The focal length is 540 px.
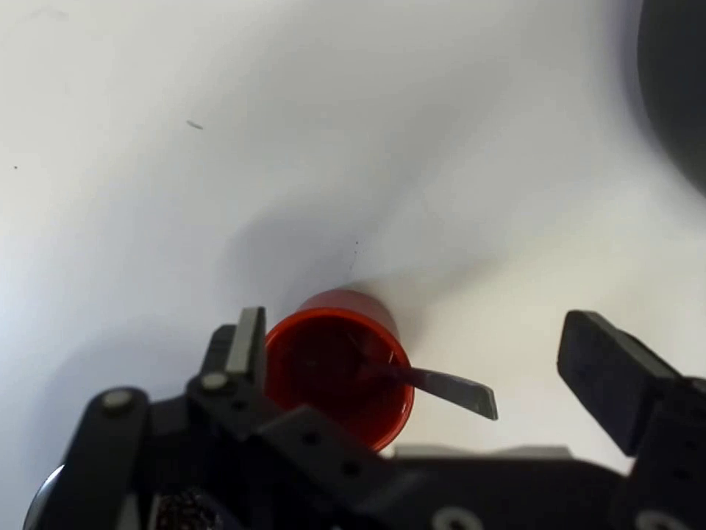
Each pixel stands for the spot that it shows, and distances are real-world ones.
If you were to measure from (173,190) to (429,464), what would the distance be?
0.330 metres

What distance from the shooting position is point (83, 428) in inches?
3.69

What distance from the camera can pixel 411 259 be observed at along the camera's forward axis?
37.7 centimetres

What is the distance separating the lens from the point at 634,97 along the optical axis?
350mm

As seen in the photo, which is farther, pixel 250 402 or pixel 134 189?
pixel 134 189

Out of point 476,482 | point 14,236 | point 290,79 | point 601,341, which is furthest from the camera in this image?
point 14,236

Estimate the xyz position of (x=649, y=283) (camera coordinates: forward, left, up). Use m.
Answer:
(0.370, -0.192, -0.012)

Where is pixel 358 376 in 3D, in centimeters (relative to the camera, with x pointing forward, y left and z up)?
(37.7, -0.3, -7.8)

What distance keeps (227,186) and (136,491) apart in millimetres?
310

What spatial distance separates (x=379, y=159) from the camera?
0.367 m

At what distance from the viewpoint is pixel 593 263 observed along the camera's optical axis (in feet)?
1.215

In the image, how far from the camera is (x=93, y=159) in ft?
1.248

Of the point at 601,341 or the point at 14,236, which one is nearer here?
the point at 601,341

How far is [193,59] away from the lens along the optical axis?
36.3 centimetres

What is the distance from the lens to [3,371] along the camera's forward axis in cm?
41.3

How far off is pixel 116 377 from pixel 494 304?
288 mm

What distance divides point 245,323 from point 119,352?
307mm

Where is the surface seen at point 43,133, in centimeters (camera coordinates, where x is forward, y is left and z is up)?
(38.0, 22.8, 9.7)

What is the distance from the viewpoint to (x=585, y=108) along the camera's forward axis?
353 millimetres

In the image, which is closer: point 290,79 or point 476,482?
point 476,482

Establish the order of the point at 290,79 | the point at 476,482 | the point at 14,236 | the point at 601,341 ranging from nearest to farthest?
1. the point at 476,482
2. the point at 601,341
3. the point at 290,79
4. the point at 14,236

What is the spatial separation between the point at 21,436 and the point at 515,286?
1.321 feet
